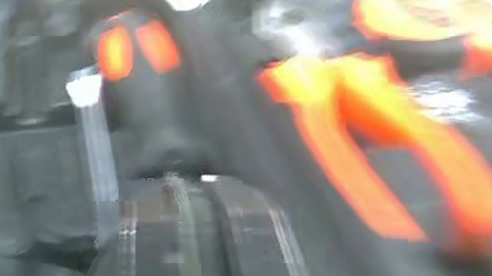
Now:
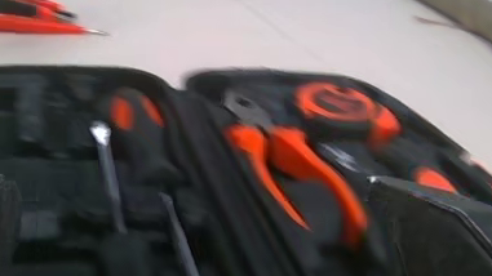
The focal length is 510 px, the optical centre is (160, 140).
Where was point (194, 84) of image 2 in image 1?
[210, 3]
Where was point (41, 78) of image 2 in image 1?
[0, 5]
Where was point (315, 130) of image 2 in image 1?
[389, 60]
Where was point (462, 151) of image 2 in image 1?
out of view
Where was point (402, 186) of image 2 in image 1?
on the gripper
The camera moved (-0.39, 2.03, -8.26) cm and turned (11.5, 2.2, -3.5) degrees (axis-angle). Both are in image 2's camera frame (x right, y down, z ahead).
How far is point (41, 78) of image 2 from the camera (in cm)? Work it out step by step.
In image 1: (0, 5)
Lens distortion: small
Without the rotation = (0, 5) rotated by (-11.5, -2.2, 3.5) degrees = (-11, 100)
Disparity in x = -11 - 41 = -52 px
Pixels from centre = -11 - 160 = -171 px
Depth = (focal length * move right - pixels from centre * move ahead) / disparity = (510 * (-0.39) - (-171) * (-8.26)) / (-52) = (-198.9 - 1412.46) / (-52) = -1611.36 / (-52) = 31.0 cm
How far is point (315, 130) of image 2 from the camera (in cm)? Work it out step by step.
In image 1: (389, 60)
Lens distortion: small
Without the rotation = (389, 60) rotated by (-11.5, -2.2, 3.5) degrees = (365, 177)
Disparity in x = 365 - 315 = 50 px
Pixels from centre = 365 - 160 = 205 px
Depth = (focal length * move right - pixels from centre * move ahead) / disparity = (510 * (-0.39) - 205 * (-8.26)) / 50 = (-198.9 - (-1693.3)) / 50 = 1494.4 / 50 = 29.9 cm
